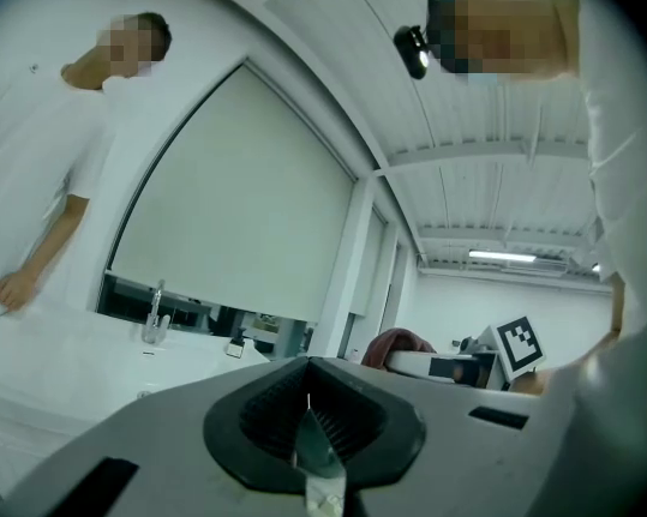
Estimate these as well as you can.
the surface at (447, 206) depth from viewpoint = 248cm
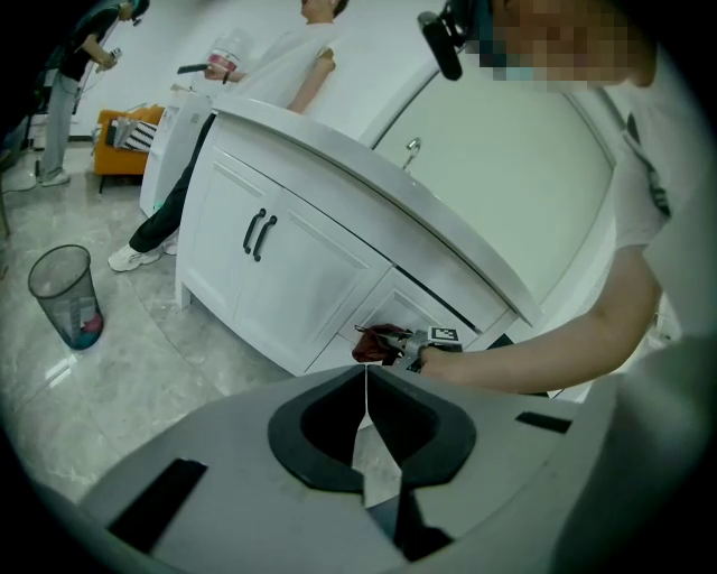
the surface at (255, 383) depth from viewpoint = 52cm
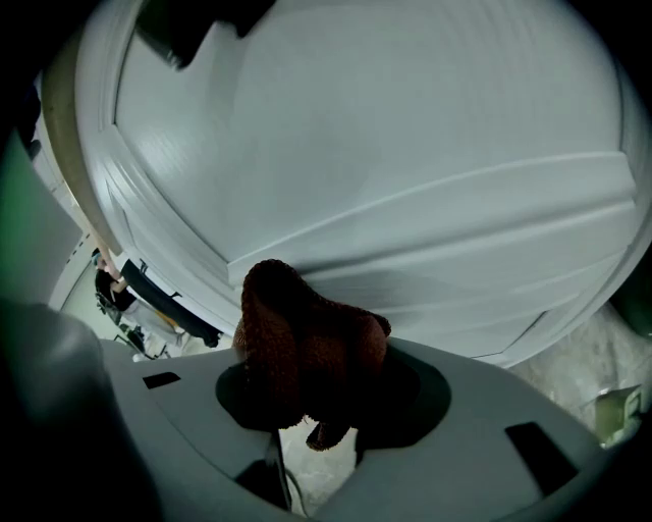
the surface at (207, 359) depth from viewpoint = 6cm
